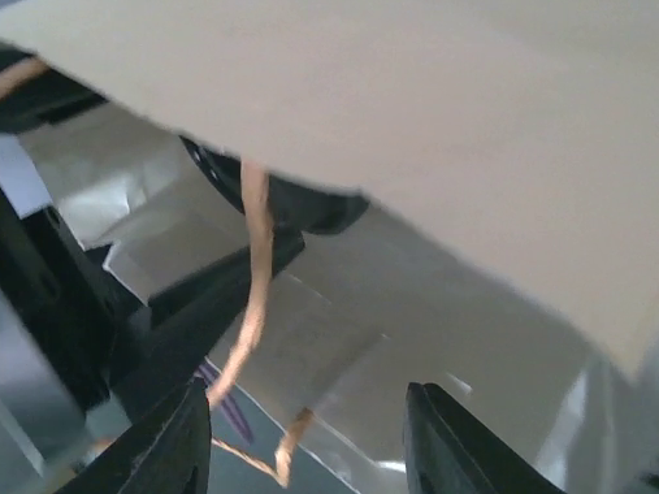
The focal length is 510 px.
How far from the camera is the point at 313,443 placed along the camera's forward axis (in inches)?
7.04

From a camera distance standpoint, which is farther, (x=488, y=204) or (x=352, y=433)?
(x=352, y=433)

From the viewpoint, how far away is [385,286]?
22.0 centimetres

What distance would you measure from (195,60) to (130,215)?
0.492 ft

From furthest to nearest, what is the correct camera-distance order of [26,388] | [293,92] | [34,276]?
[34,276] > [293,92] > [26,388]

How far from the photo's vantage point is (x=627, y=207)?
0.275 ft

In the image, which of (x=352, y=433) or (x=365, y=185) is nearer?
(x=365, y=185)

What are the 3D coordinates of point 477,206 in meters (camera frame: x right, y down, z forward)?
(0.024, -0.007, 0.083)

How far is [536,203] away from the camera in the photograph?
8.4 centimetres

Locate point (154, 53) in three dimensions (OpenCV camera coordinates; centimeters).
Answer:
(-4.1, -4.6, 11.6)

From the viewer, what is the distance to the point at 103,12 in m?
0.134

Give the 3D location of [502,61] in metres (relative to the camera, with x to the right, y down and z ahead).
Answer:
(0.036, -0.039, 0.108)

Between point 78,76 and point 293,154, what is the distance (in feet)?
0.194

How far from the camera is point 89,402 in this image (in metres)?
0.135

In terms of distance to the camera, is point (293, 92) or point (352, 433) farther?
point (352, 433)

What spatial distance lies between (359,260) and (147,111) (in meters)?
0.142

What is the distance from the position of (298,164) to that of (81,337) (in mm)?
96

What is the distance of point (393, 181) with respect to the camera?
3.39 inches

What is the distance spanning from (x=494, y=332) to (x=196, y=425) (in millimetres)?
147

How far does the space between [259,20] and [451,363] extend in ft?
0.453

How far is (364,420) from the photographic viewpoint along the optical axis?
0.181 metres

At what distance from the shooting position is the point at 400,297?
0.708 ft

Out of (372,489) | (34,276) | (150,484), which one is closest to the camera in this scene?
(150,484)
